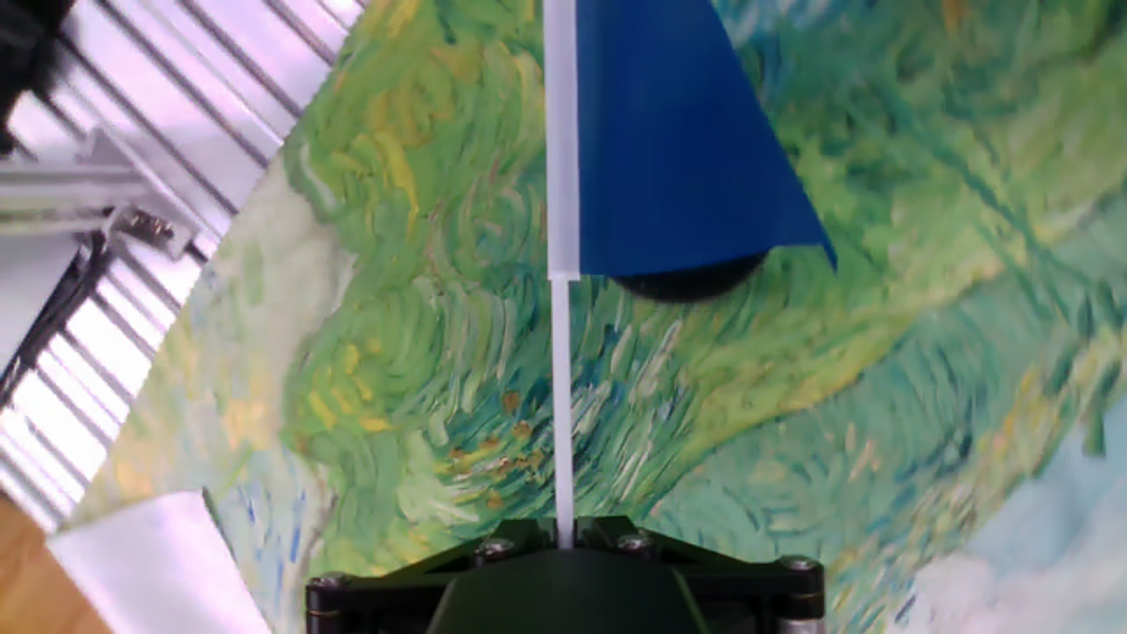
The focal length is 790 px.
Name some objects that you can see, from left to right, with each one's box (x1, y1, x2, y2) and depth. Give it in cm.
metal wire rack: [0, 0, 365, 532], 50.5 cm
white cable connector: [0, 130, 197, 259], 48.3 cm
white paper: [48, 491, 269, 634], 57.2 cm
black round object: [615, 252, 770, 303], 36.4 cm

